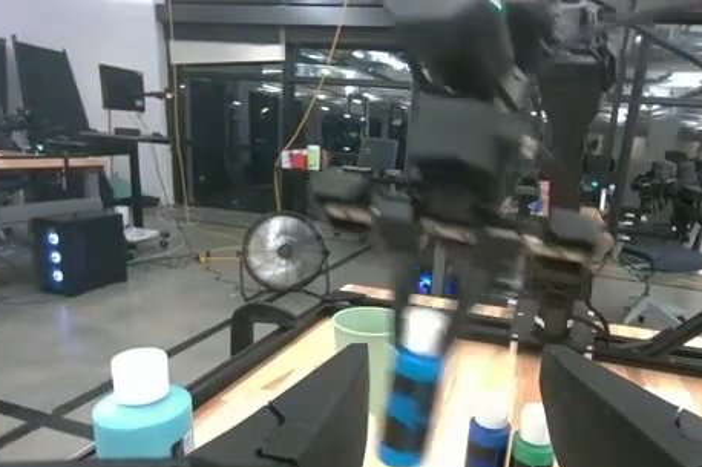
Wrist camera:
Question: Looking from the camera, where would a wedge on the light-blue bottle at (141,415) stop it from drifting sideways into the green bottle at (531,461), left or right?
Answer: right

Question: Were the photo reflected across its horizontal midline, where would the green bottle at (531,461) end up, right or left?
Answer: right

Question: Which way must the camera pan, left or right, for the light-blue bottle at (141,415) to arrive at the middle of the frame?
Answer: left

